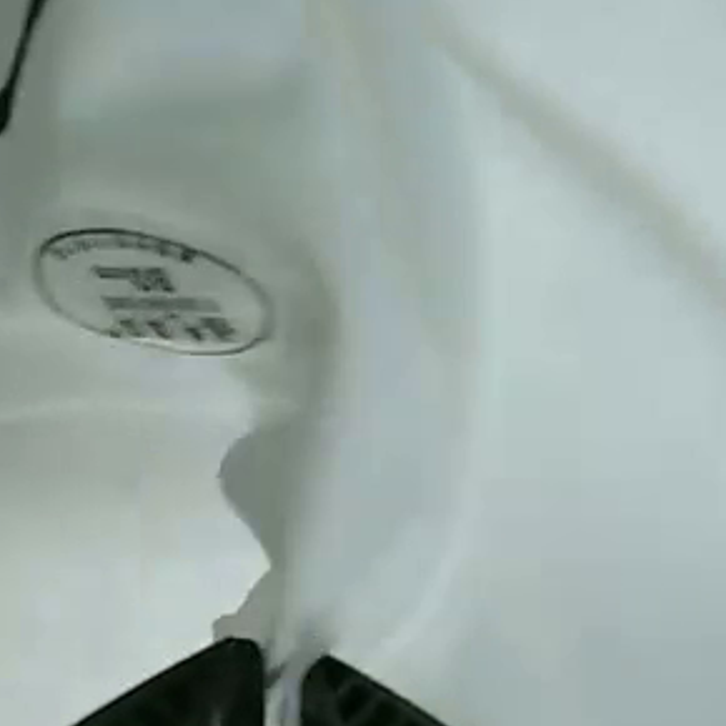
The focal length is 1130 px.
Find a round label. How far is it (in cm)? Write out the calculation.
Location: (153, 291)
Endpoints: (36, 264), (271, 316)
Apparent size = √((271 − 36)² + (316 − 264)²) = 241 px
Actual size ≈ 3.6 cm
Depth = focal length × actual size ÷ apparent size = 1130 × 3.6 ÷ 241 = 16.9 cm
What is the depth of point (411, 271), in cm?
17.6
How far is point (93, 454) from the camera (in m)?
0.196
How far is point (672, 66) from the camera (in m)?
0.178
